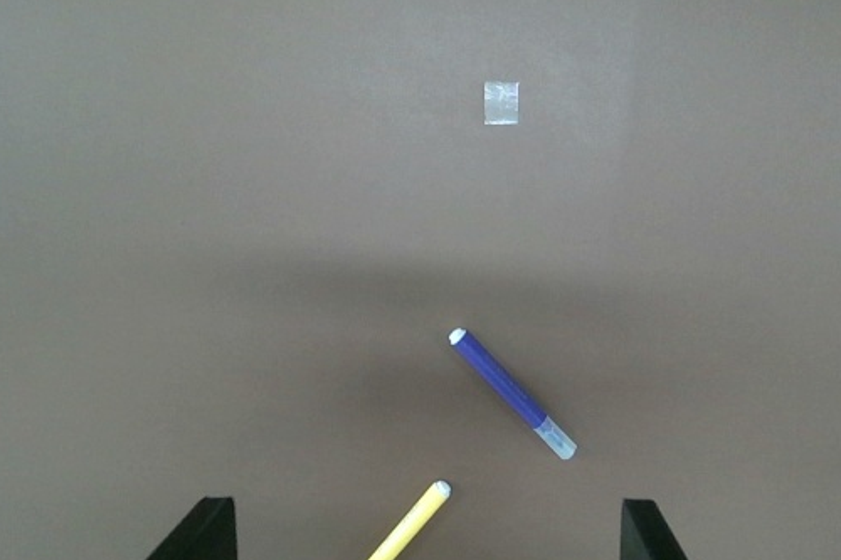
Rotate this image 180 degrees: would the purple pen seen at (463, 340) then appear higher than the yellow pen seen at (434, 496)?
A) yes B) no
B)
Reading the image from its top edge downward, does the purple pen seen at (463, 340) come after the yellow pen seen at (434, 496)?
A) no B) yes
A)
